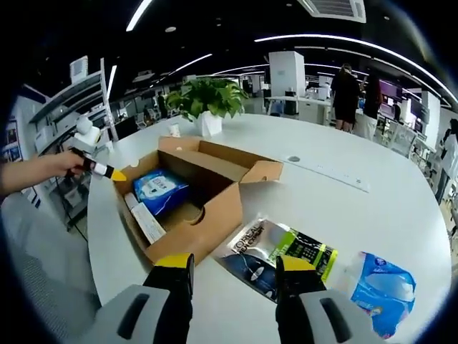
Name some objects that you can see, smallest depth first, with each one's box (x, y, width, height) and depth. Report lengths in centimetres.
white small box: [125, 193, 41, 51]; 18.4 cm
cardboard box: [114, 137, 169, 127]; 24.4 cm
blue plastic tissue pack: [133, 168, 56, 48]; 30.1 cm
green potted plant: [166, 78, 82, 58]; 58.6 cm
white paper cup: [168, 123, 12, 14]; 72.1 cm

